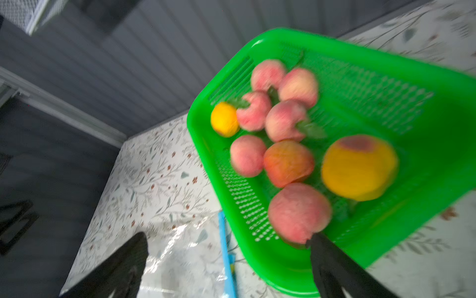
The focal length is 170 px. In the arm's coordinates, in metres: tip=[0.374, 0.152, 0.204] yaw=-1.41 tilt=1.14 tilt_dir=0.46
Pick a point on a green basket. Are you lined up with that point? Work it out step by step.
Green basket: at (389, 96)
Where the gripper would land, going straight down: (291, 254)
Error right in the image ≈ 0.149 m
Error up in the image ≈ 0.154 m
Image right, in the arm's axes = (cos(yaw), sin(yaw)) = (cos(-1.41), sin(-1.41)) = (0.160, -0.987)
Image up, in the arm's axes = (-sin(yaw), cos(yaw)) = (0.987, 0.160)
Move = error right × image right + error up × image up = 0.149 × (0.160, -0.987) + 0.154 × (0.987, 0.160) = (0.176, -0.122) m
Goal = tip + move = (0.374, 0.152) + (0.176, -0.122) = (0.550, 0.030) m
Length of the move = √(0.176² + (-0.122)²) = 0.214 m
Lined up (within 0.02 m)? 0.214 ≥ 0.02, so no
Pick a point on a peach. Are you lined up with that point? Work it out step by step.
Peach: at (300, 209)
Where the gripper would land, going straight down: (291, 254)
Error right in the image ≈ 0.018 m
Error up in the image ≈ 0.042 m
Image right, in the arm's axes = (cos(yaw), sin(yaw)) = (cos(-1.41), sin(-1.41)) = (0.160, -0.987)
Image up, in the arm's axes = (-sin(yaw), cos(yaw)) = (0.987, 0.160)
Move = error right × image right + error up × image up = 0.018 × (0.160, -0.987) + 0.042 × (0.987, 0.160) = (0.044, -0.011) m
Goal = tip + move = (0.374, 0.152) + (0.044, -0.011) = (0.418, 0.141) m
Length of the move = √(0.044² + (-0.011)²) = 0.045 m
Lined up (within 0.02 m)? 0.045 ≥ 0.02, so no
